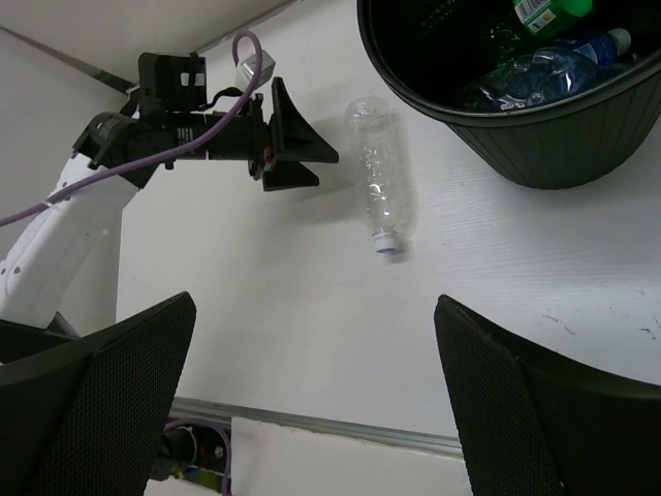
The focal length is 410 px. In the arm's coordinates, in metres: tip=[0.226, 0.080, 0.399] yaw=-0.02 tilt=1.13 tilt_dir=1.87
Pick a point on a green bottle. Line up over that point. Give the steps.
Green bottle: pixel (544, 18)
Where the gripper would land: (507, 311)
Gap right in the picture ≈ 0.070 m
Gap up in the picture ≈ 0.255 m
Picture right, in the arm's axes = (cos(yaw), sin(yaw)) = (cos(-0.02), sin(-0.02)) = (1.000, -0.020)
Picture up, in the arm's axes = (-sin(yaw), cos(yaw)) = (0.020, 1.000)
Move = gap right · picture right + gap up · picture up = 0.070 · (1.000, -0.020) + 0.255 · (0.020, 1.000) = (0.075, 0.254) m
Target = tip + move = (0.226, 0.080) + (0.075, 0.254) = (0.301, 0.334) m
Distance to move = √(0.075² + 0.254²) = 0.265 m
Already lined up (within 0.02 m)? 0.265 ≥ 0.02, so no
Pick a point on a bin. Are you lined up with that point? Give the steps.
Bin: pixel (428, 47)
Where the gripper would land: (507, 311)
Gap right in the picture ≈ -0.025 m
Gap up in the picture ≈ 0.242 m
Picture right, in the arm's axes = (cos(yaw), sin(yaw)) = (cos(-0.02), sin(-0.02)) = (1.000, -0.020)
Picture up, in the arm's axes = (-sin(yaw), cos(yaw)) = (0.020, 1.000)
Move = gap right · picture right + gap up · picture up = -0.025 · (1.000, -0.020) + 0.242 · (0.020, 1.000) = (-0.020, 0.242) m
Target = tip + move = (0.226, 0.080) + (-0.020, 0.242) = (0.206, 0.322) m
Distance to move = √((-0.020)² + 0.242²) = 0.243 m
Lined up (within 0.02 m)? 0.243 ≥ 0.02, so no
